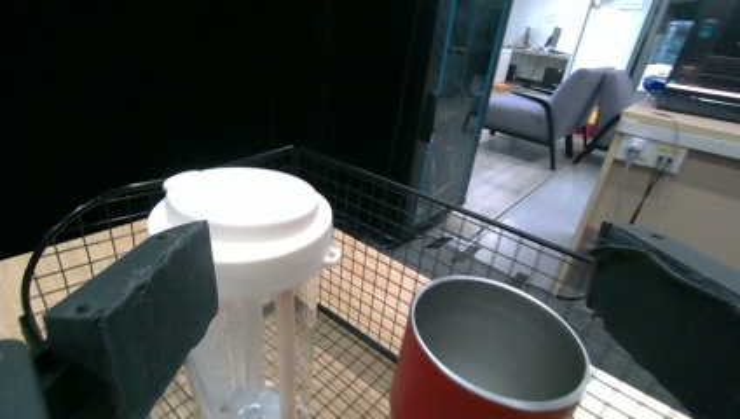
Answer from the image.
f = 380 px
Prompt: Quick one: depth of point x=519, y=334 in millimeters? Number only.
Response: 217

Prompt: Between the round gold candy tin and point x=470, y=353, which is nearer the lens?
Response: Not in frame.

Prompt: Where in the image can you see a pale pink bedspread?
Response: Not in the image.

